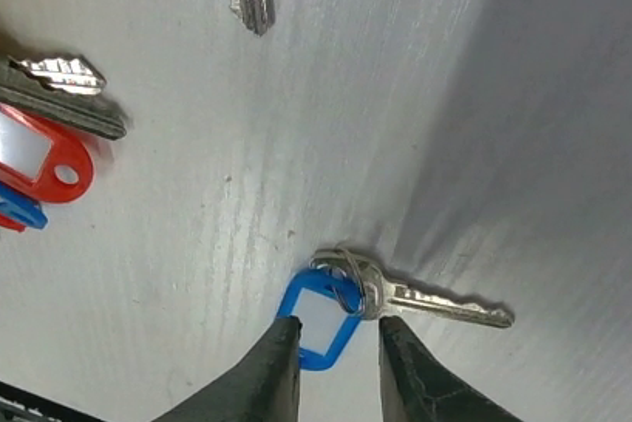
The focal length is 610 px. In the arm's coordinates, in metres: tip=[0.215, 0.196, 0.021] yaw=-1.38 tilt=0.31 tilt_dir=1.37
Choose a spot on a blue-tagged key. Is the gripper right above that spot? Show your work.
Blue-tagged key: at (311, 302)
Going straight down, the gripper lands at: (348, 304)
Error right in the picture ≈ -0.013 m
Error up in the picture ≈ -0.010 m
Picture right, in the arm's axes = (cos(yaw), sin(yaw)) = (cos(-1.38), sin(-1.38)) = (0.190, -0.982)
Picture up, in the arm's axes = (-sin(yaw), cos(yaw)) = (0.982, 0.190)
Move = error right · picture right + error up · picture up = -0.013 · (0.190, -0.982) + (-0.010) · (0.982, 0.190) = (-0.012, 0.011) m
Goal = tip + move = (0.215, 0.196) + (-0.012, 0.011) = (0.203, 0.207) m
Length of the move = √((-0.012)² + 0.011²) = 0.016 m
Lined up (within 0.02 m)? 0.016 < 0.02, so yes
